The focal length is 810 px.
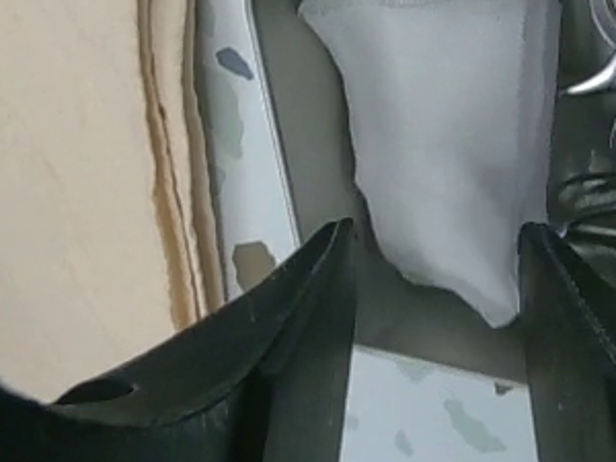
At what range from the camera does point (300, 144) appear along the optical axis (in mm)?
164

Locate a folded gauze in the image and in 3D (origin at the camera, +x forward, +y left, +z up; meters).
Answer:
(438,122), at (0.152, -0.025, 0.021)

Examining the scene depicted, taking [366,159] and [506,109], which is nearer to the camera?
[506,109]

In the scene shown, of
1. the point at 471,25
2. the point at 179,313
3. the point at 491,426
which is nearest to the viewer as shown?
the point at 471,25

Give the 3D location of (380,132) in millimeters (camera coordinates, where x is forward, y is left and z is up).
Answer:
(163, -15, 20)

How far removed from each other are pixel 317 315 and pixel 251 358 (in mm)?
24

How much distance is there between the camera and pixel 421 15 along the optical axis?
0.142 metres

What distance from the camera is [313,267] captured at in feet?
0.393

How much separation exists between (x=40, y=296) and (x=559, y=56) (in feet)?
0.709

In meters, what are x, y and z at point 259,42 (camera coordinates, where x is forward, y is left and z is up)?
(0.150, 0.009, 0.035)

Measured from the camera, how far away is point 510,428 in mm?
208

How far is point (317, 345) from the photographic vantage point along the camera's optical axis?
0.367ft

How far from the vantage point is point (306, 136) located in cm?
16.4

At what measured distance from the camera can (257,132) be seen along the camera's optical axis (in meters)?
0.204

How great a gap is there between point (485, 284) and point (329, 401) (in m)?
0.051

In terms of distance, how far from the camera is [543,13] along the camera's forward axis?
0.131 m

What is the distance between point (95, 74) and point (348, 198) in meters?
0.084

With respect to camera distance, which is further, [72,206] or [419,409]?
[72,206]
